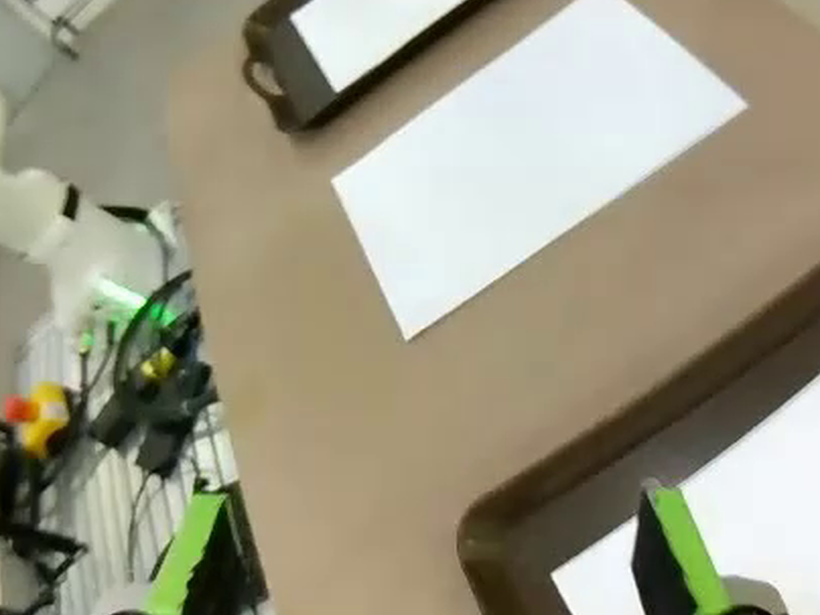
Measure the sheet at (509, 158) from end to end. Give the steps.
Actual size ≈ 31.8 cm
Edge pixels: (367, 256), (676, 44)
Size in the image = √((676 − 367)² + (256 − 44)²) = 375 px
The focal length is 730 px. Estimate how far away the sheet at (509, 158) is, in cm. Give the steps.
Depth = focal length × actual size / size in the image = 730 × 31.8 / 375 = 61.9 cm
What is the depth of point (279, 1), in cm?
88.2
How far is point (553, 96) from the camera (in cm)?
60.4
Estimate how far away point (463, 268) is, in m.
0.566
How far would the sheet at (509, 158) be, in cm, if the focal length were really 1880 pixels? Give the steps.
Depth = focal length × actual size / size in the image = 1880 × 31.8 / 375 = 159.4 cm
